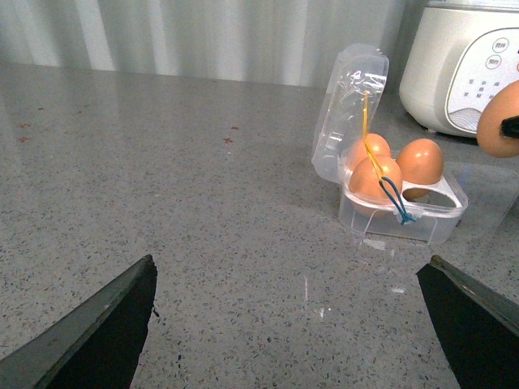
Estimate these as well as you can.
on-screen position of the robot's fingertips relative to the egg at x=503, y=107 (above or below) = below
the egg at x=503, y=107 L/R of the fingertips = right
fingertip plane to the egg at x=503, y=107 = 6.3 in
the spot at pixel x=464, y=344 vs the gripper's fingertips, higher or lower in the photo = lower
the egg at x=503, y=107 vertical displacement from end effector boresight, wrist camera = up 0.4 in
